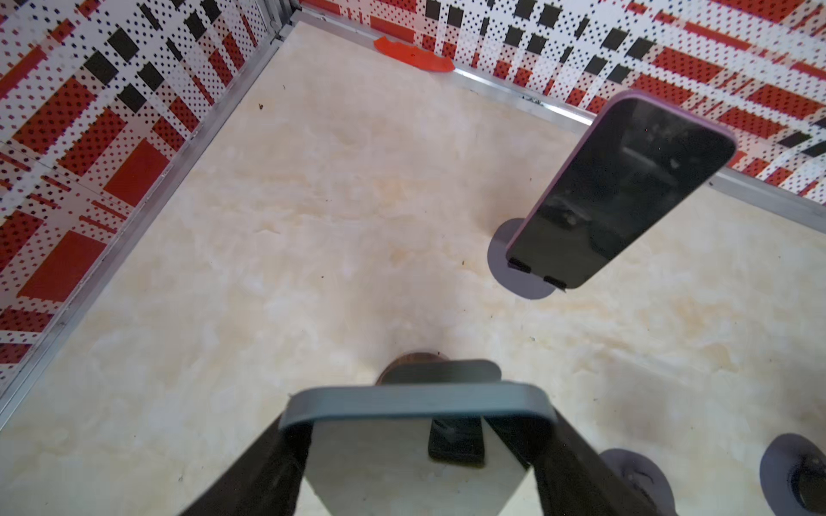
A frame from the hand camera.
The purple phone is roughly 72 mm across.
The purple phone sits 167 mm from the camera.
The distance of the purple phone at (x=649, y=151) from the grey stand at (x=523, y=284) is about 168 mm.
In camera coordinates, the grey stand at (x=523, y=284) has a depth of 310 mm.
The longest measurement of the purple phone is around 146 mm.
